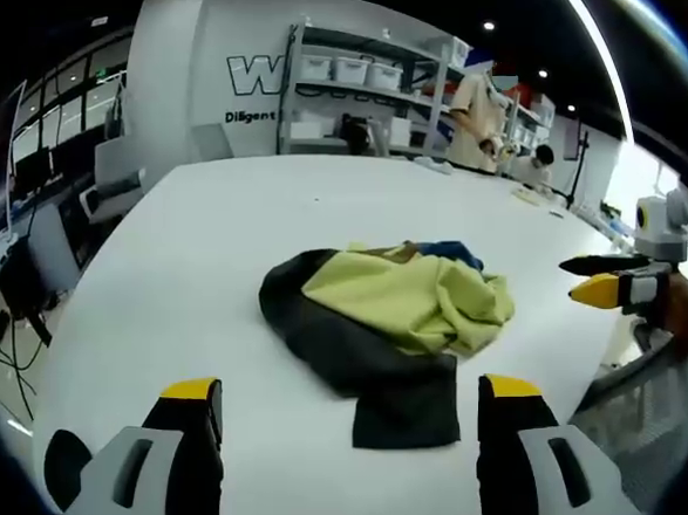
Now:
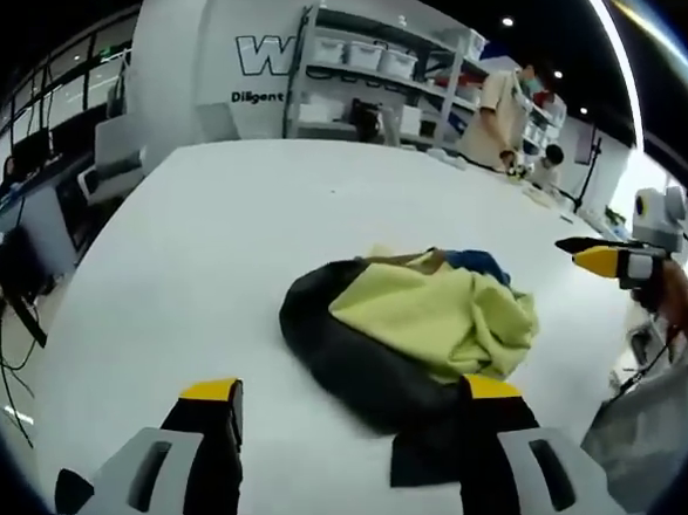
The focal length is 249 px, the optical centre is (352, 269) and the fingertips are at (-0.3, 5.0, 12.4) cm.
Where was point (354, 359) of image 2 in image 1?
[321, 328]
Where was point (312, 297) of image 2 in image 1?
[287, 281]
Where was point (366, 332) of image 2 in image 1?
[336, 310]
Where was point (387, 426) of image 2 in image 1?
[351, 389]
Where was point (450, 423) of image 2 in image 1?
[417, 392]
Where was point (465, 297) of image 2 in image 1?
[431, 279]
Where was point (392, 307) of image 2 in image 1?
[360, 288]
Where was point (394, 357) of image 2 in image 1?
[362, 331]
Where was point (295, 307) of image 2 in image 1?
[273, 288]
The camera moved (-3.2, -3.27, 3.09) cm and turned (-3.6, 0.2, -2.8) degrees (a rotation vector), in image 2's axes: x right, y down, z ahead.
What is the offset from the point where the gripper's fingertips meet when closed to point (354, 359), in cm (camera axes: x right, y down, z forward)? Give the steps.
In image 1: (321, 328)
Lens distortion: small
Corrected for the turn = (321, 328) rotated by (3.6, -0.2, 2.8) degrees = (318, 310)
Parallax in y = 310 - 359 = -49 px
Pixels from centre = 310 - 269 = 41 px
Depth = (focal length * move down - pixels from centre * move ahead) / parallax = (249 * (-3.27) - 41 * 3.09) / (-49) = (-814.23 - 126.69) / (-49) = -940.92 / (-49) = 19.2 cm
Right of the camera ≈ 0.1 cm
Down from the camera ≈ 7.2 cm
From the fingertips = (right, down, depth) - fingertips = (0.1, 7.2, 19.2) - (-0.3, 5.0, 12.4) = (0.4, 2.2, 6.8) cm
Between the fingers? no
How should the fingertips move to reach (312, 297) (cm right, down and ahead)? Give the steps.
In image 1: (287, 281)
Lens distortion: small
Corrected for the turn = (287, 281) rotated by (3.6, -0.2, 2.8) degrees = (286, 262)
Parallax in y = 262 - 297 = -35 px
Pixels from centre = 262 - 269 = -7 px
Depth = (focal length * move down - pixels from centre * move ahead) / parallax = (249 * (-3.27) - (-7) * 3.09) / (-35) = (-814.23 - (-21.63)) / (-35) = -792.6 / (-35) = 22.6 cm
Right of the camera = (x - centre x) * depth / focal length = (312 - 352) * 22.6 / 249 = -3.6 cm
Down from the camera = (y - centre y) * depth / focal length = (297 - 269) * 22.6 / 249 = 2.5 cm
From the fingertips = (right, down, depth) - fingertips = (-3.6, 2.5, 22.6) - (-0.3, 5.0, 12.4) = (-3.3, -2.5, 10.2) cm
Between the fingers? no
